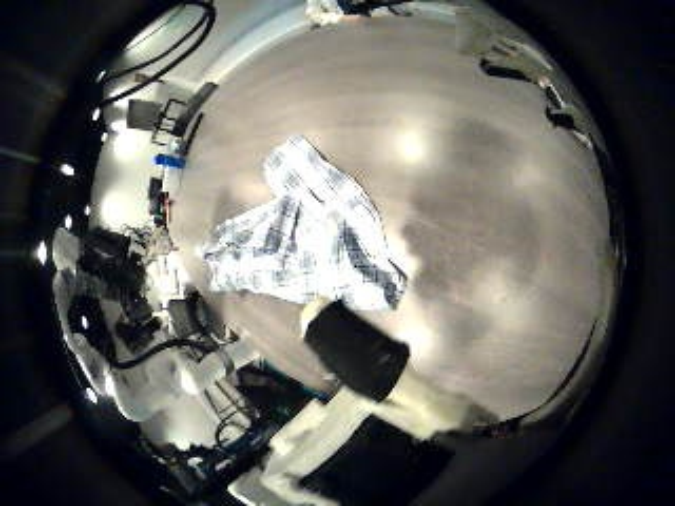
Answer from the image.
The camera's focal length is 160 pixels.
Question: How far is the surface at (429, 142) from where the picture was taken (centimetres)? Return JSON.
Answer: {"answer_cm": 18.5}

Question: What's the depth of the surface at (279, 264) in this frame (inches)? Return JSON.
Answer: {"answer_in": 10.7}

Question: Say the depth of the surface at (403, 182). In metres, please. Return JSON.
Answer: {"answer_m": 0.209}

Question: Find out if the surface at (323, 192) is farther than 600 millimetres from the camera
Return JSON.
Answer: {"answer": false}

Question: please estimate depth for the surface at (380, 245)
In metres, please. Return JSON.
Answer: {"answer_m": 0.224}

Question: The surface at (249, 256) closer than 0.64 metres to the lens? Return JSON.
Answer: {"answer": true}

